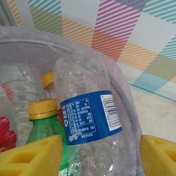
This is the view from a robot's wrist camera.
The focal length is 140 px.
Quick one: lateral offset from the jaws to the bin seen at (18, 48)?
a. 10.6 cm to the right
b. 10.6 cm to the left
b. 10.6 cm to the left

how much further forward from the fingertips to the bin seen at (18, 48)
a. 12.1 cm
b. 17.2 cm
a. 12.1 cm

